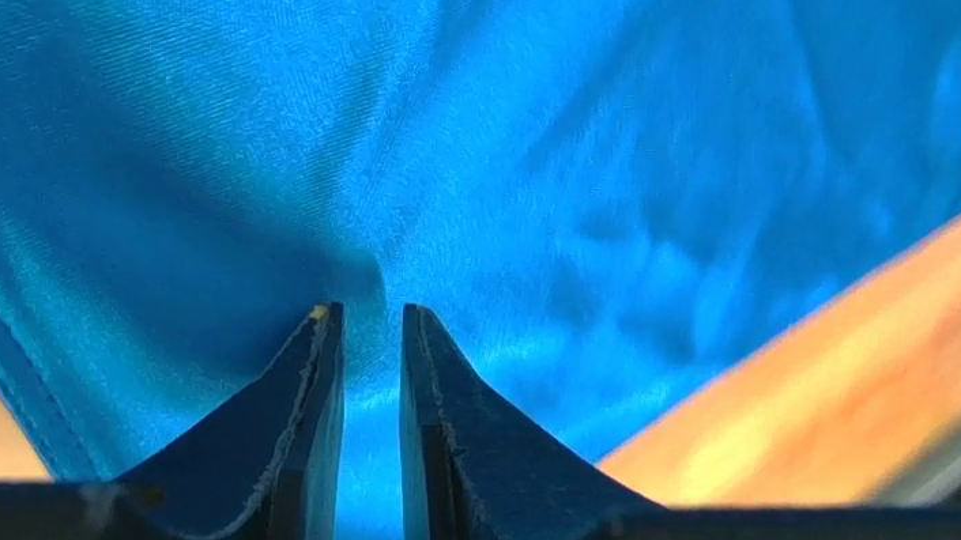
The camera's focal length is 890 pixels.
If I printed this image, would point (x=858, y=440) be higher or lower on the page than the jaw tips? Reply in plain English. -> Point (x=858, y=440) is lower in the image.
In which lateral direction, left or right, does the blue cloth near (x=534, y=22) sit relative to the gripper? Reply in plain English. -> With the gripper as reference, the blue cloth near (x=534, y=22) sits to the right.
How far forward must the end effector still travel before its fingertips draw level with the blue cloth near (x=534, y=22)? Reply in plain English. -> The gripper's remaining advance to be level with the blue cloth near (x=534, y=22) is 4.0 cm.
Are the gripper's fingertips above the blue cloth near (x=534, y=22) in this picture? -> No.
